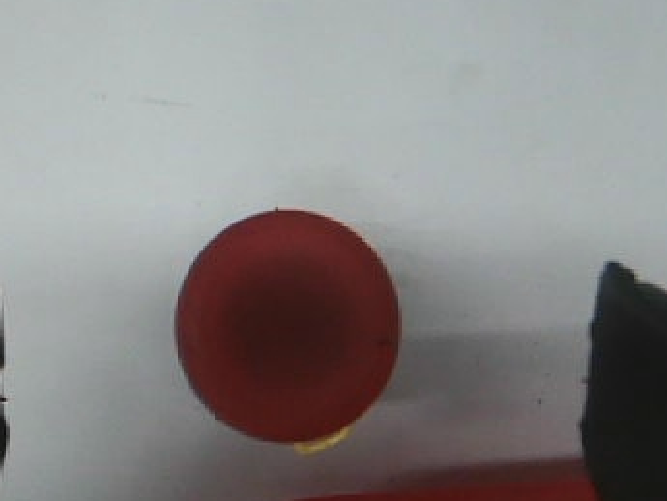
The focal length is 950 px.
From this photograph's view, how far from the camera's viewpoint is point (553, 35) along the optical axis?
260 mm

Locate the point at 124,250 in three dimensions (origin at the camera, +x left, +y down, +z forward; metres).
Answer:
(0.052, 0.000, 0.238)

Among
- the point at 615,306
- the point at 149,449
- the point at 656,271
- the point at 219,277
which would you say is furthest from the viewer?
the point at 656,271

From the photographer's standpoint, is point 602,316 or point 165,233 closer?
point 602,316

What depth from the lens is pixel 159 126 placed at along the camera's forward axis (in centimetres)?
24.3

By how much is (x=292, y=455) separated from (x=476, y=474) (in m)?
0.044

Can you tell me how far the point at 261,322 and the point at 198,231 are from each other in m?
0.081

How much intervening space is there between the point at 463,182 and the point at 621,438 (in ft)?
0.490

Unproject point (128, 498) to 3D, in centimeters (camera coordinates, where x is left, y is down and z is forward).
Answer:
(4.8, 5.7, 23.0)

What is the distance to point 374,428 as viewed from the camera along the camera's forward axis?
23.7 cm

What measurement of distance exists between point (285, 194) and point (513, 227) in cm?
6.0

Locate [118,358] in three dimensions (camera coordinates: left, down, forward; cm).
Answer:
(5.2, 2.6, 23.4)

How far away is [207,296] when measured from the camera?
0.540 ft

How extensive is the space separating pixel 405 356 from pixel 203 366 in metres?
0.088

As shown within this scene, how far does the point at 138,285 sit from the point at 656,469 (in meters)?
0.160

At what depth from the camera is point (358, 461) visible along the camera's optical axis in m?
0.236

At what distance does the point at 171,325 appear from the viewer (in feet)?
0.777

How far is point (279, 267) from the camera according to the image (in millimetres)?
166

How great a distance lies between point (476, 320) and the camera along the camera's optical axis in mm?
245

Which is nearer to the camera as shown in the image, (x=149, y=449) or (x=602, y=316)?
(x=602, y=316)

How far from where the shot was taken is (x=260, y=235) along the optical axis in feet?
0.549

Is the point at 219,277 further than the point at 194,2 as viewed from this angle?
No

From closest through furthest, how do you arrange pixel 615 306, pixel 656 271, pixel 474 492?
pixel 615 306
pixel 474 492
pixel 656 271
